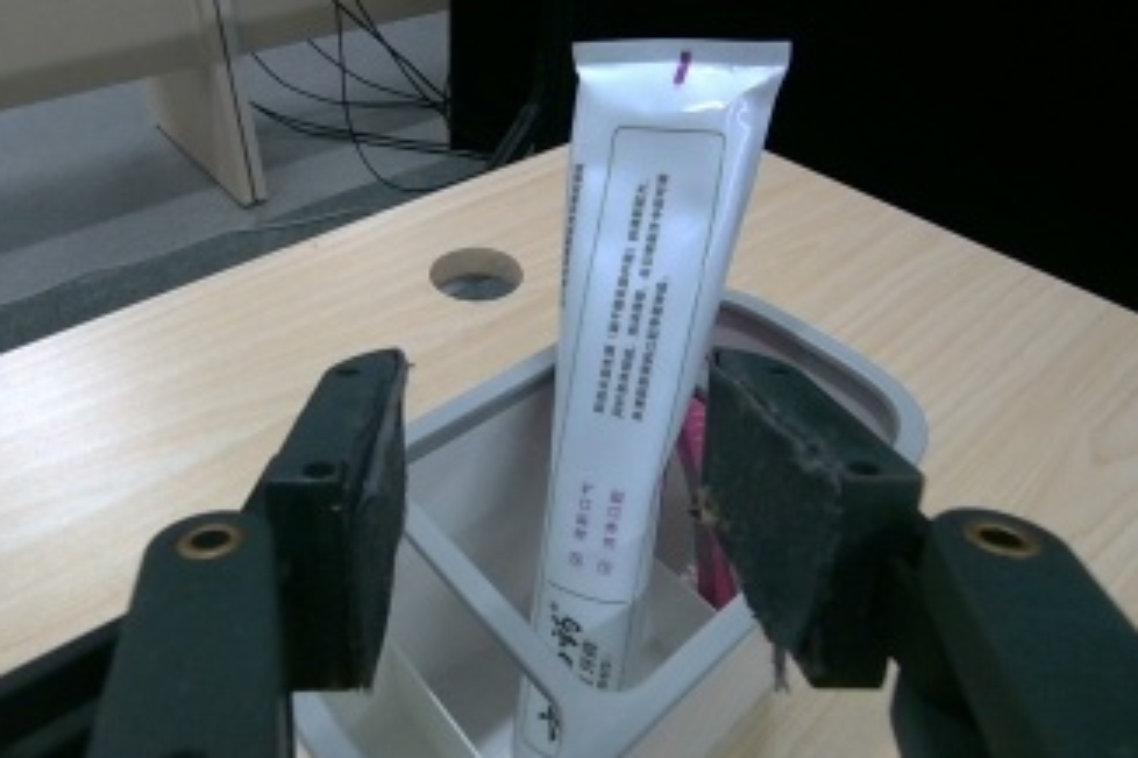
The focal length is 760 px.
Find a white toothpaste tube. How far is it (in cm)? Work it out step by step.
Location: (671, 110)
Edge pixels: (638, 625), (681, 43)
Apparent span = sqrt((681 - 638)**2 + (625 - 43)**2) = 584 px
Actual span ~ 12.8 cm
Depth = focal length * actual span / apparent span = 760 * 12.8 / 584 = 16.7 cm
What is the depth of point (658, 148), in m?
0.158
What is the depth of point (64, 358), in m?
0.347
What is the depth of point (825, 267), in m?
0.419
